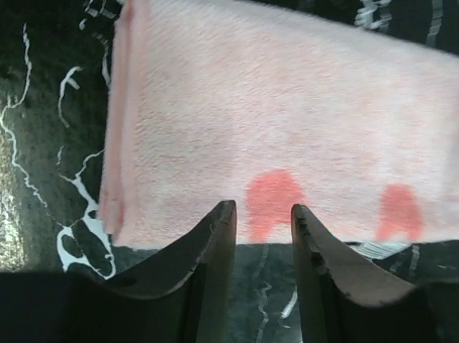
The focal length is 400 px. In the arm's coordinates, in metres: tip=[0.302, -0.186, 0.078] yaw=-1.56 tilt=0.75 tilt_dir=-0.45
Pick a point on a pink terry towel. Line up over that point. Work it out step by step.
Pink terry towel: at (265, 108)
Where the gripper would land: (224, 182)
Error right in the picture ≈ 0.020 m
Error up in the picture ≈ 0.036 m
Picture right, in the arm's axes = (cos(yaw), sin(yaw)) = (cos(-1.56), sin(-1.56)) = (0.011, -1.000)
Picture up, in the arm's axes = (-sin(yaw), cos(yaw)) = (1.000, 0.011)
Move = error right · picture right + error up · picture up = 0.020 · (0.011, -1.000) + 0.036 · (1.000, 0.011) = (0.036, -0.020) m
Goal = tip + move = (0.302, -0.186) + (0.036, -0.020) = (0.338, -0.206) m
Length of the move = √(0.036² + (-0.020)²) = 0.041 m
Lined up to begin with (within 0.02 m)? 0.041 ≥ 0.02, so no
